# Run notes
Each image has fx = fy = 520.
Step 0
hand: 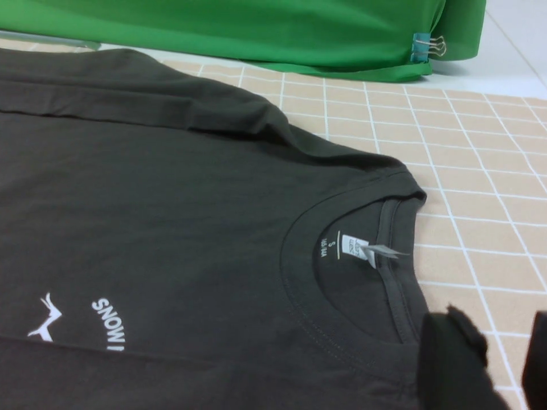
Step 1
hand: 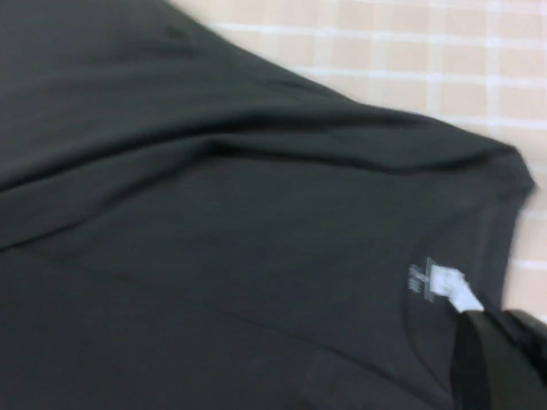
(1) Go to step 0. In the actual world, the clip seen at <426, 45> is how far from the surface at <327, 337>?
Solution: Best guess: 16.4 inches.
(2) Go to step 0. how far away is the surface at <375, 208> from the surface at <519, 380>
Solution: They're about 6.3 inches apart.
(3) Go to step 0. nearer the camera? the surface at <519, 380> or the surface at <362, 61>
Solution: The surface at <519, 380> is closest.
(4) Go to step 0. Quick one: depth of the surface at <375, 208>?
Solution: That's 15.7 inches.
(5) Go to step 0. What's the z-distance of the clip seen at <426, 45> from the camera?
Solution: The clip seen at <426, 45> sits about 23.1 inches away.
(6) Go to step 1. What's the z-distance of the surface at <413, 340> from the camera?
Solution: 14.1 inches from the camera.
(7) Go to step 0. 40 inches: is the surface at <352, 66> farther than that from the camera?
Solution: nope
